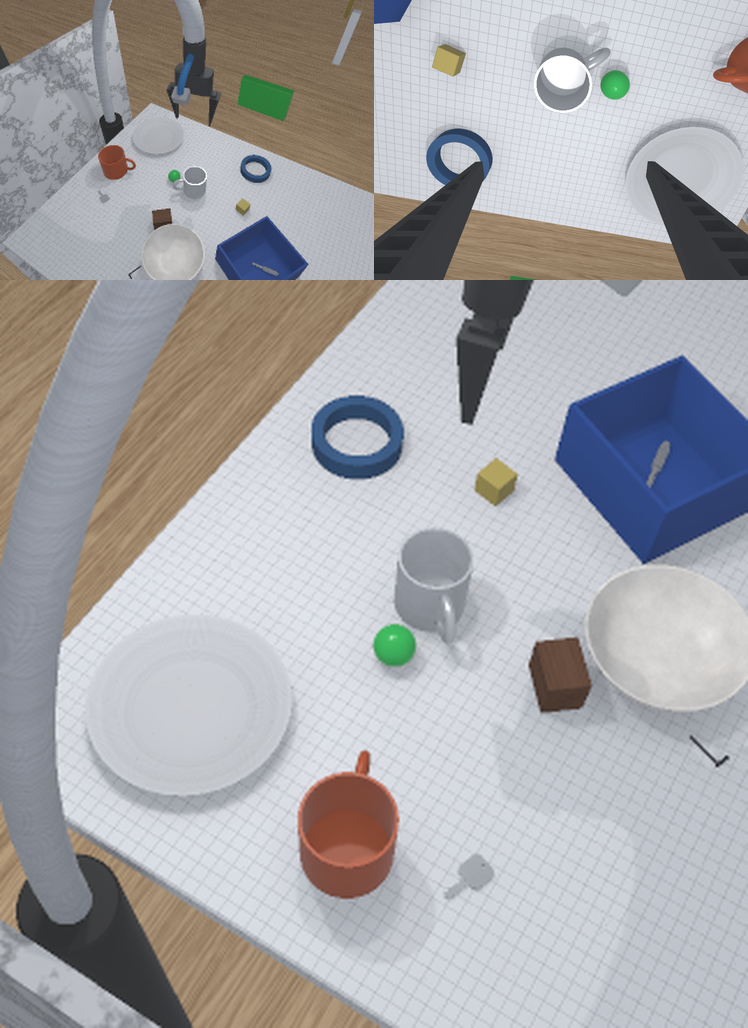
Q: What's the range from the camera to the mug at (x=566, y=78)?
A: 447 mm
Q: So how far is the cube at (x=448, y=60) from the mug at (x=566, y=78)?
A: 170 mm
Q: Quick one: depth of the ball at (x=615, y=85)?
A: 412 mm
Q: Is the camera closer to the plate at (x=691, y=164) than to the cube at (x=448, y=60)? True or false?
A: False
